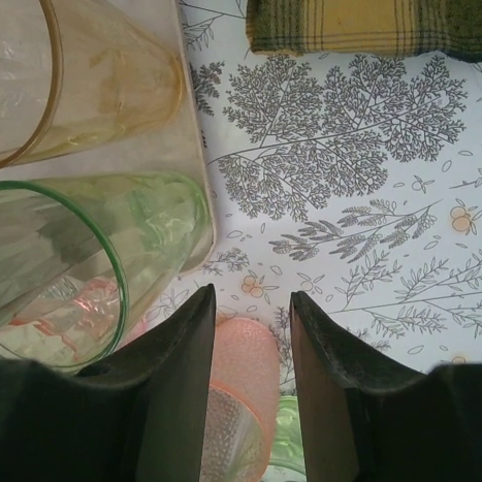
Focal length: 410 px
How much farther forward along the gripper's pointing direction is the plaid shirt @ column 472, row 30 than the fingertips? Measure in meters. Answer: 0.134 m
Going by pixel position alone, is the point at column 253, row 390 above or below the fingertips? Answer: Below
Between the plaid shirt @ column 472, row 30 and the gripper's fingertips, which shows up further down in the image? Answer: The gripper's fingertips
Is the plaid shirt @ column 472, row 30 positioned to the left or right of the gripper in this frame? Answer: Right
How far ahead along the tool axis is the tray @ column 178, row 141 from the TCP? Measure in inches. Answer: 5.8 in
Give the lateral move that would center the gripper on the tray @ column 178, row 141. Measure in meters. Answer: Left by 0.052 m
